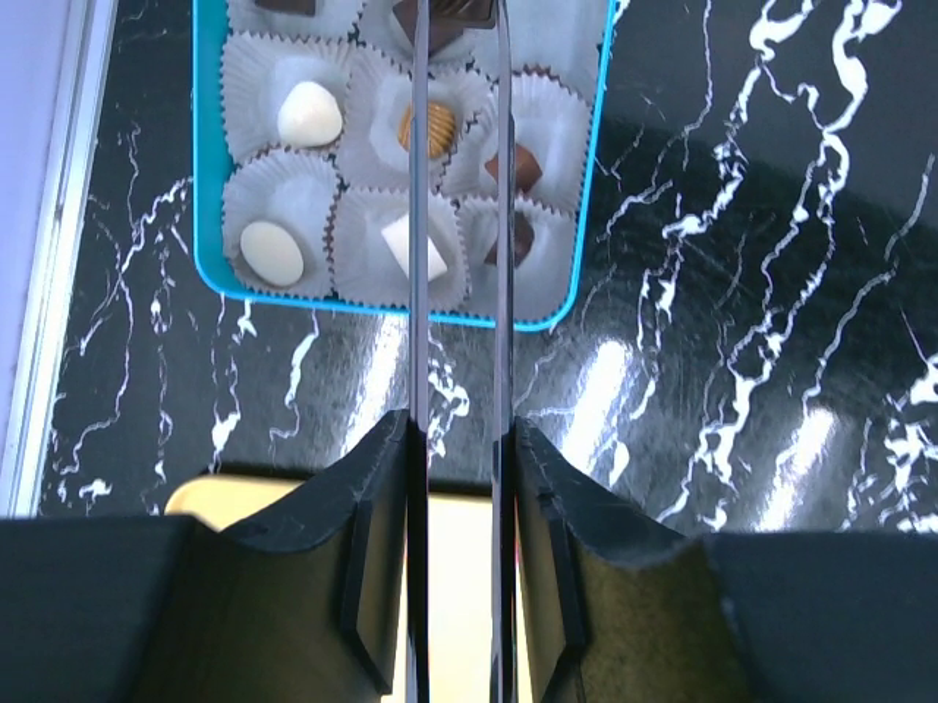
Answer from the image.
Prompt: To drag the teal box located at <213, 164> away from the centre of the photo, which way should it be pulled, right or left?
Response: left

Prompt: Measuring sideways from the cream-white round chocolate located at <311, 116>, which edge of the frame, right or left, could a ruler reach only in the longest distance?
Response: right

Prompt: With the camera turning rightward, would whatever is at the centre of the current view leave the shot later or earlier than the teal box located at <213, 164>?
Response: later

